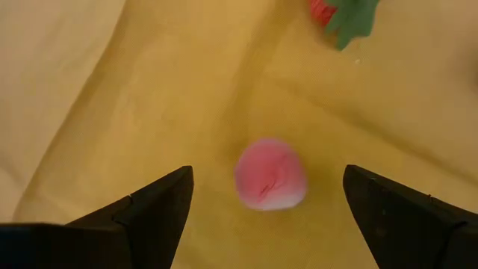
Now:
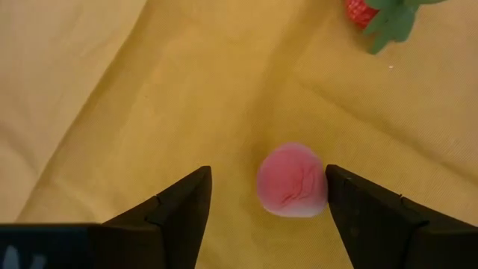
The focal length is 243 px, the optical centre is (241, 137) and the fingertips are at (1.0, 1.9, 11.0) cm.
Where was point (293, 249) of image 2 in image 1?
[276, 243]
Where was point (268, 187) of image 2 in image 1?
[246, 181]
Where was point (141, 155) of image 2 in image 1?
[125, 160]
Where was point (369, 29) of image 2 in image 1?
[331, 26]
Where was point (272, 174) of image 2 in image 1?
[249, 169]
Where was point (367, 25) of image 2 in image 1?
[328, 22]
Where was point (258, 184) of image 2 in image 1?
[236, 179]
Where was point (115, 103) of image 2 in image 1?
[97, 111]
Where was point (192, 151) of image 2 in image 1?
[173, 152]
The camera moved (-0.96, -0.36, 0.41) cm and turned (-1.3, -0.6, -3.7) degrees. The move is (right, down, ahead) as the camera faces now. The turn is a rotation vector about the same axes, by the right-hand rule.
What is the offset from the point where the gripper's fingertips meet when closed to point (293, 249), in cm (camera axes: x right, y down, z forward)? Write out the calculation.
Match in image 1: (276, 243)
Lens distortion: small
Without the rotation = (276, 243) rotated by (1.3, 0.6, 3.7) degrees = (272, 239)
Shift in x = 272 - 293 = -21 px
Pixels from centre = 272 - 241 = 31 px
Depth = (focal length · move right - pixels from centre · move ahead) / shift = (243 · (-0.96) - 31 · 0.41) / (-21) = (-233.28 - 12.71) / (-21) = -245.99 / (-21) = 11.7 cm
Right of the camera = (x - centre x) · depth / focal length = (293 - 241) · 11.7 / 243 = 2.5 cm
Down from the camera = (y - centre y) · depth / focal length = (249 - 137) · 11.7 / 243 = 5.4 cm
Offset = (right, down, depth) - fingertips = (2.5, 5.4, 11.7) - (1.0, 1.9, 11.0) = (1.5, 3.5, 0.7) cm
Between the fingers? no
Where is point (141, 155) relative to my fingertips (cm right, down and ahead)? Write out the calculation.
Match in image 1: (125, 160)
Lens distortion: small
Without the rotation = (125, 160) rotated by (1.3, 0.6, 3.7) degrees = (127, 147)
Shift in x = 127 - 141 = -14 px
Pixels from centre = 127 - 241 = -114 px
Depth = (focal length · move right - pixels from centre · move ahead) / shift = (243 · (-0.96) - (-114) · 0.41) / (-14) = (-233.28 - (-46.74)) / (-14) = -186.54 / (-14) = 13.3 cm
Right of the camera = (x - centre x) · depth / focal length = (141 - 241) · 13.3 / 243 = -5.5 cm
Down from the camera = (y - centre y) · depth / focal length = (155 - 137) · 13.3 / 243 = 1.0 cm
Offset = (right, down, depth) - fingertips = (-5.5, 1.0, 13.3) - (1.0, 1.9, 11.0) = (-6.5, -0.9, 2.3) cm
Between the fingers? no
